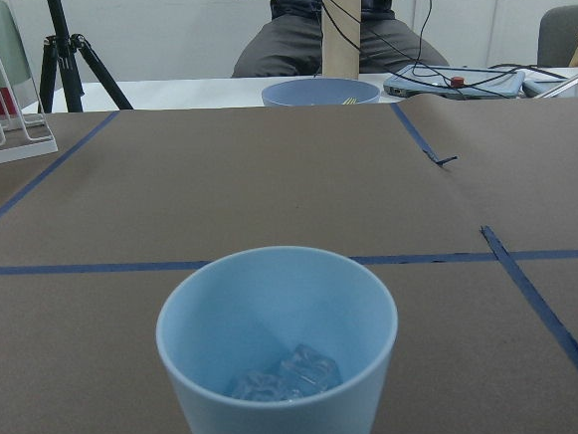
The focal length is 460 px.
Query: camera to pixel [389, 86] distance pls
(in centimetres) No need to be exact.
Result: 109
Query: Which lies at the greater depth: pixel [437, 144] or pixel [441, 341]?
Result: pixel [437, 144]
Query: Estimate depth: pixel [137, 284]. (in centimetres) No need to be exact.
Result: 31
Query: What's the distance to pixel [422, 217] from the camera position in centimetres? No need to be exact.
Result: 37
Query: Let me check the distance from pixel [197, 243] to pixel [441, 341]. (in centimetres) No need to be exact.
Result: 19
